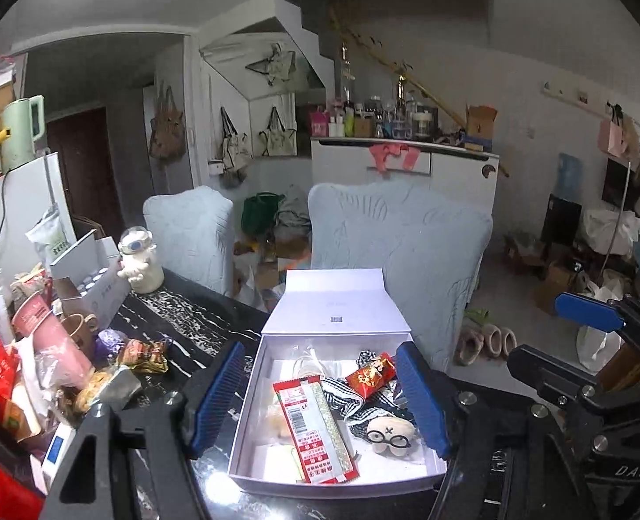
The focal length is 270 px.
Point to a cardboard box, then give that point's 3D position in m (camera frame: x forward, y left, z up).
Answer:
(90, 283), at (0.454, 0.528, -0.046)

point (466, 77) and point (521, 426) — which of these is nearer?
point (521, 426)

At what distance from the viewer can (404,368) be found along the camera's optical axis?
4.04 inches

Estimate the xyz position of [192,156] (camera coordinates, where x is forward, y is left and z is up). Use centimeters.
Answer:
(171.2, 91.9, 76.3)

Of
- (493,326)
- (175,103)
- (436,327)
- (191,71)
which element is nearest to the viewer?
(436,327)

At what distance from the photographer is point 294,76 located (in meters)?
2.299

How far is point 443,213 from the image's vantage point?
0.568m

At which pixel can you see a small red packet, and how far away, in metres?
(371,369), 0.291 metres

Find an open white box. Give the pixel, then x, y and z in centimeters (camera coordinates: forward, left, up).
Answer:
(248, 419), at (27.4, 8.5, -19.0)

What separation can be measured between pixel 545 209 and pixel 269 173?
8.636 feet

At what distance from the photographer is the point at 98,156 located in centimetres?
243.4

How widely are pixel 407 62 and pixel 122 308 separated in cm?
208.2

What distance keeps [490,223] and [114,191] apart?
156.59 inches

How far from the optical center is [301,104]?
2.422m

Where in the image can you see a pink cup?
(50, 340)

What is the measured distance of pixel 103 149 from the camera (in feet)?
8.113

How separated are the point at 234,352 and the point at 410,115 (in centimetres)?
180.7

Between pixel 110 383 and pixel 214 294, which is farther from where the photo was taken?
pixel 214 294

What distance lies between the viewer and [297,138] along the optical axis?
2.562m

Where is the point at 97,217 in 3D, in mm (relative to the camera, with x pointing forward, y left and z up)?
(2640, 2927, 610)

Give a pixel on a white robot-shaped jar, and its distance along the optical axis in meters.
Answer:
(140, 265), 0.530 meters

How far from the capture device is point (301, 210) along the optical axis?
2.108 metres

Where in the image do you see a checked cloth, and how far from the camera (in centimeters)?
(349, 397), 27.8 centimeters
